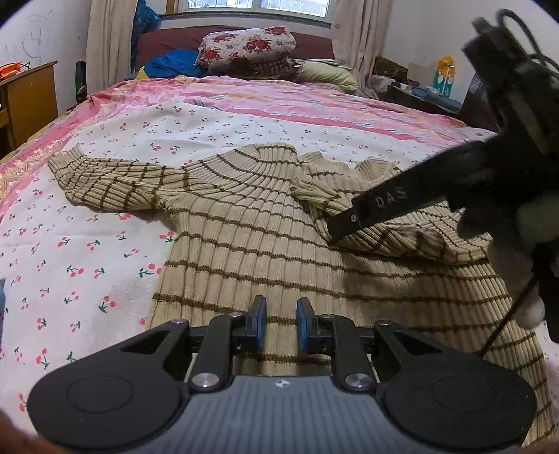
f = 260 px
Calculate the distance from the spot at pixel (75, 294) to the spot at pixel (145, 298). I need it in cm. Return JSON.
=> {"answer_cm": 7}
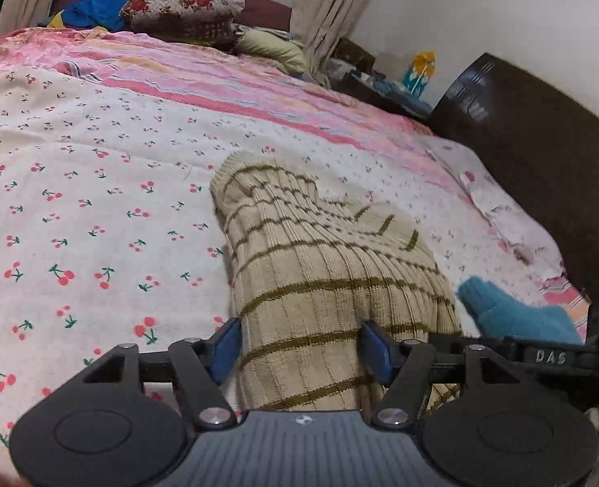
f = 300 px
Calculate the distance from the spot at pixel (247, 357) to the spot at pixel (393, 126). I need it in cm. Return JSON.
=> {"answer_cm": 102}
